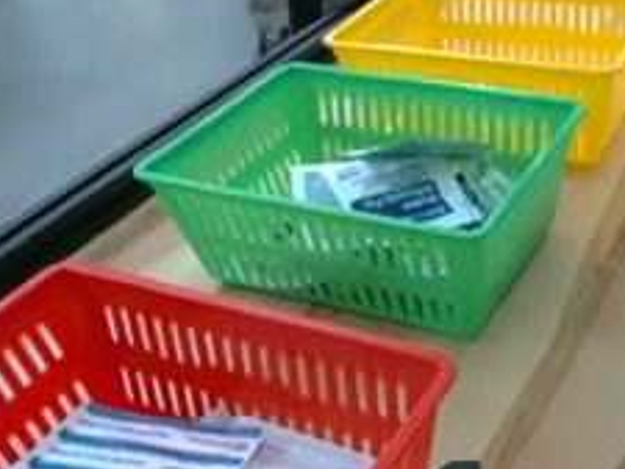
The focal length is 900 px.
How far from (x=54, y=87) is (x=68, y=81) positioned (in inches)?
1.92

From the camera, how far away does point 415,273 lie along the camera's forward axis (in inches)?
12.95

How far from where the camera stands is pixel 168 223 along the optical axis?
45.7cm

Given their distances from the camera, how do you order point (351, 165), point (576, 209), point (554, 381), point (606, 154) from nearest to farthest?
point (554, 381), point (351, 165), point (576, 209), point (606, 154)

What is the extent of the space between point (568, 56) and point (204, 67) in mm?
2516

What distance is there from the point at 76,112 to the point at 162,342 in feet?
8.507

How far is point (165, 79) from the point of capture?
9.590 feet

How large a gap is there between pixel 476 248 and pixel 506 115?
0.104 meters

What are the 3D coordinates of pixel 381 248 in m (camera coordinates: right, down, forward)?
(0.026, 0.005, 0.329)

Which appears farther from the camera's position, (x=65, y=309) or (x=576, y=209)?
(x=576, y=209)

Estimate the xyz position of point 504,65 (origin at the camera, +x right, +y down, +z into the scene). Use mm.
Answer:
(89, -78, 417)

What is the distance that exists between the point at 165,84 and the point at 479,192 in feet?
8.502

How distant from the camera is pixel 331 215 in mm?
330

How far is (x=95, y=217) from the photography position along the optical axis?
0.456 m

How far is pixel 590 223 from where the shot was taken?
395 mm

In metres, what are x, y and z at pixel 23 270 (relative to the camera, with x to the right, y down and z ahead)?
(-0.120, 0.017, 0.423)

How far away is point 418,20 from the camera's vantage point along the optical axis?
529 millimetres

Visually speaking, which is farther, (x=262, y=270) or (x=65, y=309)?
(x=262, y=270)

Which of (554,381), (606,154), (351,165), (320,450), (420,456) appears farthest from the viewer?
(606,154)

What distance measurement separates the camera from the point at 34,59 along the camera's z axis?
3206 millimetres

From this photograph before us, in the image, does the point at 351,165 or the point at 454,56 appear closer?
the point at 351,165

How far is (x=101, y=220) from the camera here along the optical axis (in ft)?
1.505

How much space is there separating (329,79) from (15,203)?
2.064m
